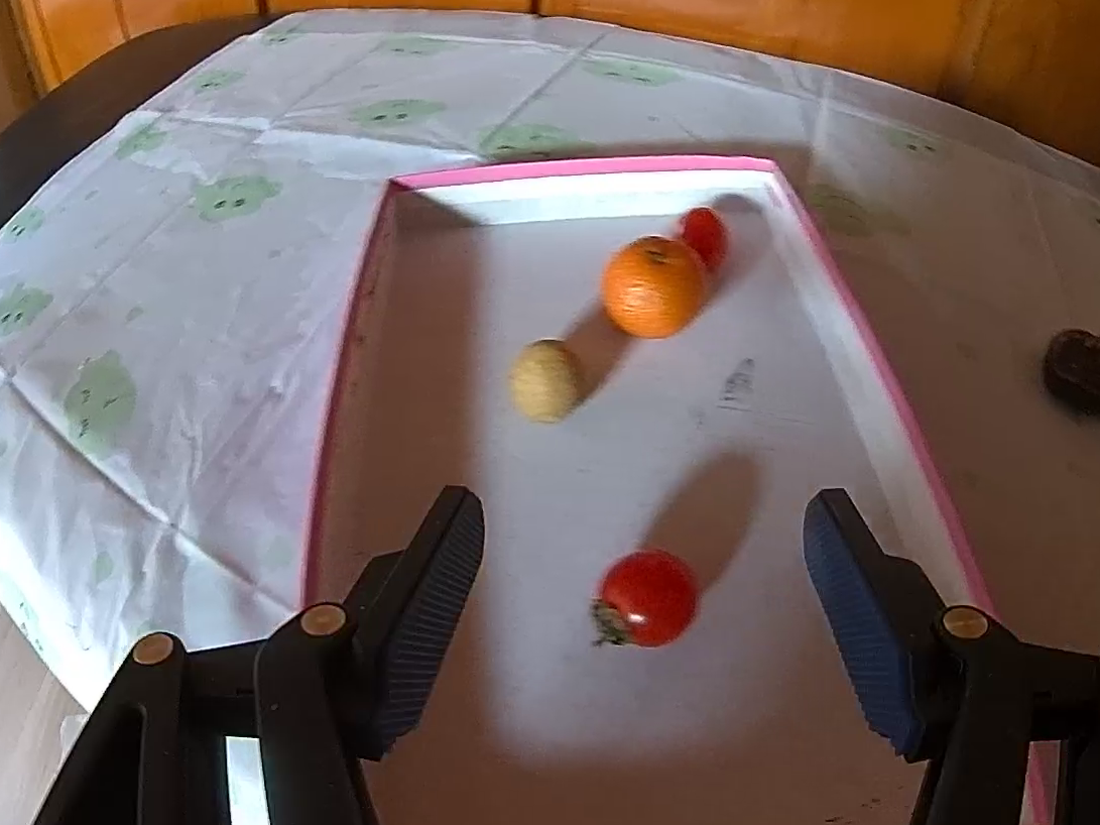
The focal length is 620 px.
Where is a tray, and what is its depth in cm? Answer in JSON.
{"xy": [699, 787], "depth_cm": 13.6}
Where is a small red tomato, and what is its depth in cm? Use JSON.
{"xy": [643, 605], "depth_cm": 15.1}
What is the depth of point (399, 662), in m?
0.07
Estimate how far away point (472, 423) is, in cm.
21.2
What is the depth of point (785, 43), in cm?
47.7
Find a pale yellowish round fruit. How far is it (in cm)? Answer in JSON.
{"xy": [547, 386], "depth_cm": 20.1}
